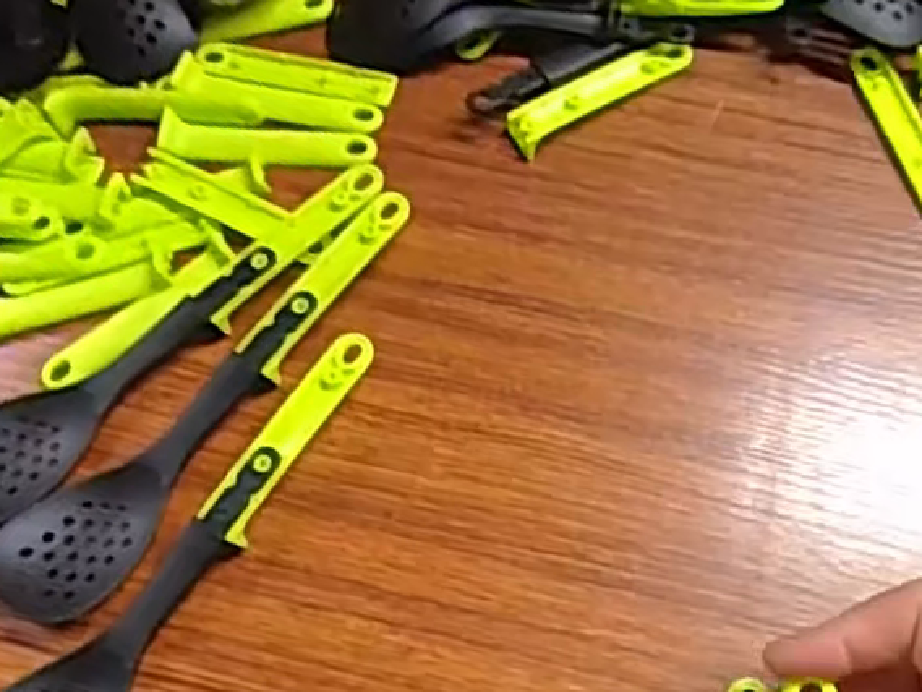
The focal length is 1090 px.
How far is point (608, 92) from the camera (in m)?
0.404
